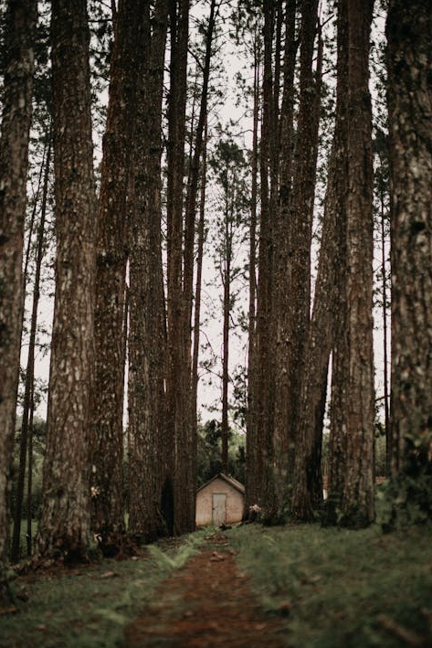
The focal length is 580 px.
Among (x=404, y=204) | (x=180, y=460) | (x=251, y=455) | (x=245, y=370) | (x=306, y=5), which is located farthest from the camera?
(x=245, y=370)

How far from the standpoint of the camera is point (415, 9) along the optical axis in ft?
18.0

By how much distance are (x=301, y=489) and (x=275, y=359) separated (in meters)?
6.99

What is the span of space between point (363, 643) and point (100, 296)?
6498mm

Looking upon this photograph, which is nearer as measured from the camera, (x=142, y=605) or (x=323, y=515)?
(x=142, y=605)

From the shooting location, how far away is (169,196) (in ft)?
53.7

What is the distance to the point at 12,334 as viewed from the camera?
528 centimetres

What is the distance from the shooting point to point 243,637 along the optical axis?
3033 millimetres

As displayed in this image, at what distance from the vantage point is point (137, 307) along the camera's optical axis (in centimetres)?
1068

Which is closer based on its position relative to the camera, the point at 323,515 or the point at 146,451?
the point at 323,515

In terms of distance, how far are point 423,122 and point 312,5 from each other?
30.4ft

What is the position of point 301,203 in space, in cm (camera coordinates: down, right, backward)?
(-250, 178, -1202)

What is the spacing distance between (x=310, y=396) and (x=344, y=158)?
151 inches

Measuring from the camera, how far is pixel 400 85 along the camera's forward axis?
544cm

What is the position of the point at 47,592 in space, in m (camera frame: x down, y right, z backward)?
(2.47, -1.55, -5.31)

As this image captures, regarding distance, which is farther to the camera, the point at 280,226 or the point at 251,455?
the point at 251,455

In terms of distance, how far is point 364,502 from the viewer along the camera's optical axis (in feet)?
23.3

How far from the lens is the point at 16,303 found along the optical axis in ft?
17.6

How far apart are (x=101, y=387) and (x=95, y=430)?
60 centimetres

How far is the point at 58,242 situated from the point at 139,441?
175 inches

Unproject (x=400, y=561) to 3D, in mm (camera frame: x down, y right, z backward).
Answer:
(1549, 1203, -3758)

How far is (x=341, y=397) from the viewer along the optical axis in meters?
8.12

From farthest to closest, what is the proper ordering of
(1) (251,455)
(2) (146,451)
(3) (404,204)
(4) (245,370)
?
1. (4) (245,370)
2. (1) (251,455)
3. (2) (146,451)
4. (3) (404,204)
